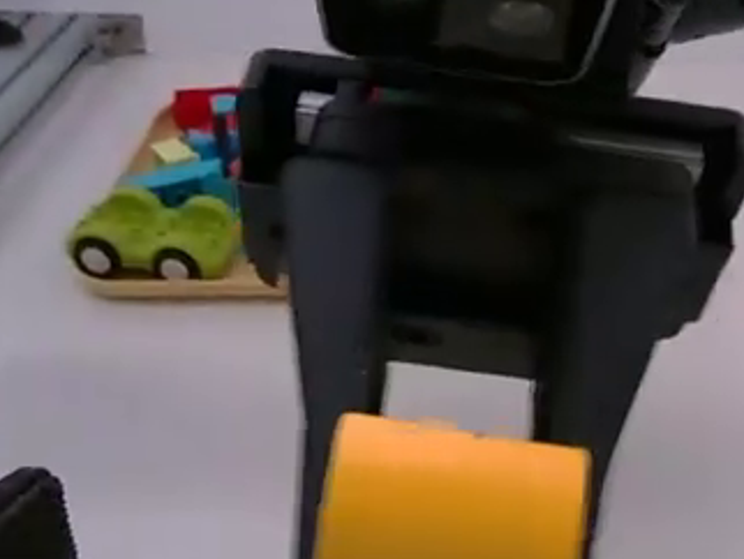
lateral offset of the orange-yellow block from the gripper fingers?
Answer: 0.2 cm left, roughly.
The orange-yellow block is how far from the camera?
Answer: Its depth is about 11.1 cm.
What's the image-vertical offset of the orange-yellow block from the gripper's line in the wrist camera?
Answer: Roughly 1.5 cm down.
